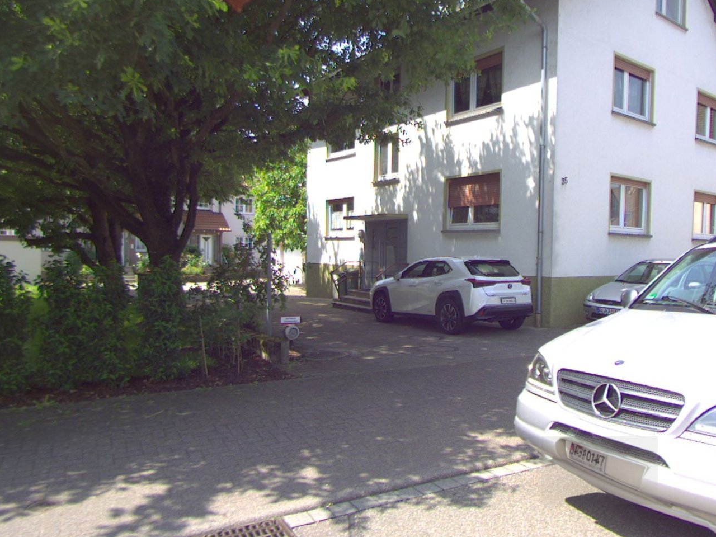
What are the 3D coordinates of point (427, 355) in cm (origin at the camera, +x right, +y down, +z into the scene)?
(97, 117, 762)

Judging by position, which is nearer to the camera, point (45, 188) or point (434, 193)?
point (434, 193)

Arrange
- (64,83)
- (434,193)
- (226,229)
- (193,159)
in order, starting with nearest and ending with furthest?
(64,83) → (193,159) → (434,193) → (226,229)

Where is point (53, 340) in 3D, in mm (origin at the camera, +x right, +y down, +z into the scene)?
(-3044, 697, 5778)

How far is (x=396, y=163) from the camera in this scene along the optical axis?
51.8 feet

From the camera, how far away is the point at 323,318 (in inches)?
502

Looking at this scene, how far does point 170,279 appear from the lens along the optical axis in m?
6.29

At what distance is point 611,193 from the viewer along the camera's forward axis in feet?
44.6

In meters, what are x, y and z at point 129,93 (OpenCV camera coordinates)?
(-1.77, -1.31, 4.41)

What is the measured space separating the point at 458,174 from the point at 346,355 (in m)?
7.52

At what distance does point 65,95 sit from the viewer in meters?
4.28

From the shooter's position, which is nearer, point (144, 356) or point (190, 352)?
point (144, 356)

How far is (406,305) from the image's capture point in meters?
11.9

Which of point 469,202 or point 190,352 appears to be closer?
point 190,352

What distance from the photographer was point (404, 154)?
50.7 ft

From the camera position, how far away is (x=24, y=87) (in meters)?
4.40

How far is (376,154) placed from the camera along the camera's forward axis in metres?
16.9

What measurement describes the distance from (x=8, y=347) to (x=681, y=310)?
6083mm

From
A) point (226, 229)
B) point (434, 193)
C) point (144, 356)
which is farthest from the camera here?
point (226, 229)

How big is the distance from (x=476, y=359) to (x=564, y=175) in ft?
20.0

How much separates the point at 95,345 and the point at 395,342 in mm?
4485

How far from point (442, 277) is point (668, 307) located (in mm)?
7100

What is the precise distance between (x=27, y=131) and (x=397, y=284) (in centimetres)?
735
